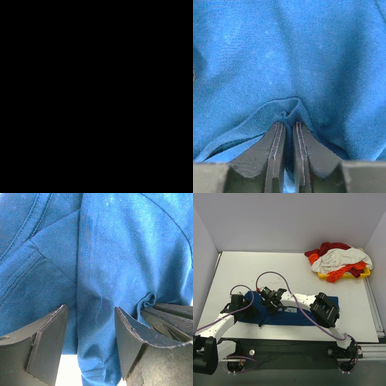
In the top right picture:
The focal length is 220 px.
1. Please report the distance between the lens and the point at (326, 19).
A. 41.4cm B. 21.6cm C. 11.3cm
C. 11.3cm
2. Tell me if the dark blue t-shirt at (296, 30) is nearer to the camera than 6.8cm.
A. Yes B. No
B. No
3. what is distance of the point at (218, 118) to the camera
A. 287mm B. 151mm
B. 151mm
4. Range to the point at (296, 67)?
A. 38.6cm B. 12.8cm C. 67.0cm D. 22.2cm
B. 12.8cm
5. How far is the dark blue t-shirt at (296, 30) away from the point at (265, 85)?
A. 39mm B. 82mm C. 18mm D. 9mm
A. 39mm
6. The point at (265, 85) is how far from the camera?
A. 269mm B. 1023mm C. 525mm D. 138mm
D. 138mm
